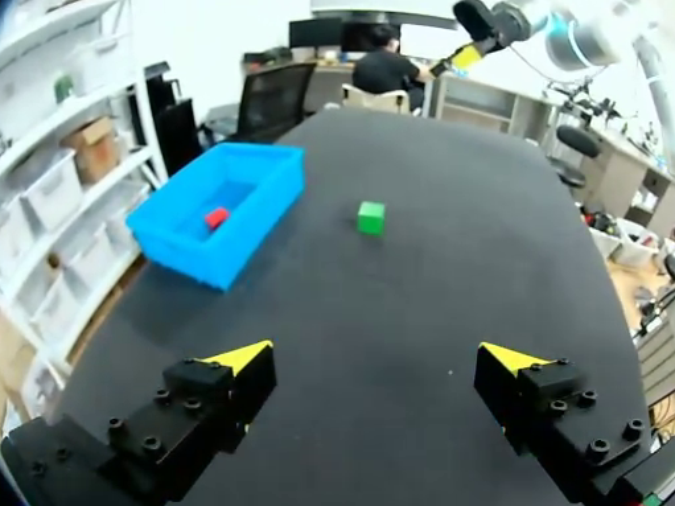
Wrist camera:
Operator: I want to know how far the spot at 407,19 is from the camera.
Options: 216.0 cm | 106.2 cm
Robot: 216.0 cm
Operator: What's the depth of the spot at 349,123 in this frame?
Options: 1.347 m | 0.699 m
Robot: 0.699 m
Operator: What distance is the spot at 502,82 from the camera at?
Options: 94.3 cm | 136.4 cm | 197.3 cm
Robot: 197.3 cm
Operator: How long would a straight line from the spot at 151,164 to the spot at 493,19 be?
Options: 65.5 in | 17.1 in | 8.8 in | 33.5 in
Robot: 65.5 in
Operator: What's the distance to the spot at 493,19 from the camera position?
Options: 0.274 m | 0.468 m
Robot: 0.274 m
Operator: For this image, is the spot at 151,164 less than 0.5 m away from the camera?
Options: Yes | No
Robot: No
